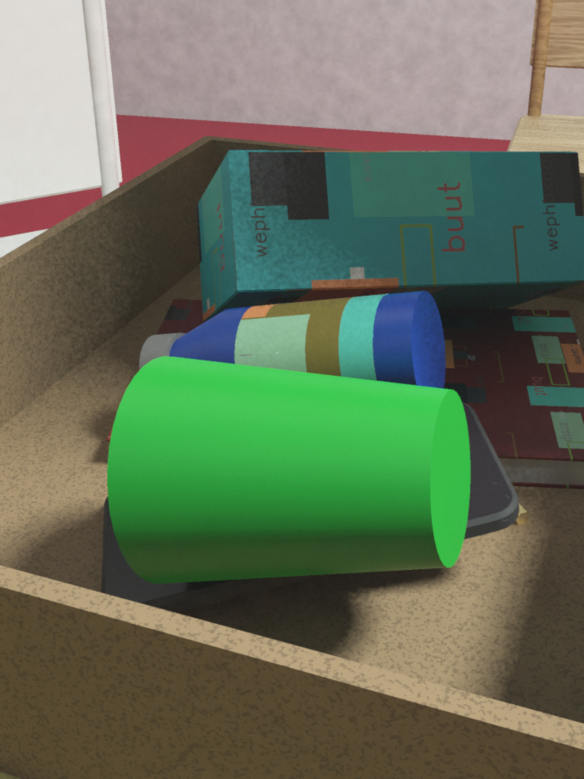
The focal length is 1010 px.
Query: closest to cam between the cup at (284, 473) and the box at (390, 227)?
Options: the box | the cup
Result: the cup
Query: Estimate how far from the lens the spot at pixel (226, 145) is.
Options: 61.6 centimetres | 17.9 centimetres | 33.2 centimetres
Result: 61.6 centimetres
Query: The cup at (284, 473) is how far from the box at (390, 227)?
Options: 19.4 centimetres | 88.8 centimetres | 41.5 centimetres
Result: 19.4 centimetres
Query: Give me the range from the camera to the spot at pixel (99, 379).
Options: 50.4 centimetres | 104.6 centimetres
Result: 50.4 centimetres
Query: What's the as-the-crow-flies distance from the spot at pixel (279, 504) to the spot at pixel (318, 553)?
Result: 1.9 centimetres
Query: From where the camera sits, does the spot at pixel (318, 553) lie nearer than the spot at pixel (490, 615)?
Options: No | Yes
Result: Yes
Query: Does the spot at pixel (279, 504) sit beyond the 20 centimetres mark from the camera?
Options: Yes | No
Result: Yes
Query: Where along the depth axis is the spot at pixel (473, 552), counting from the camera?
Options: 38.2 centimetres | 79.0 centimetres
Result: 38.2 centimetres
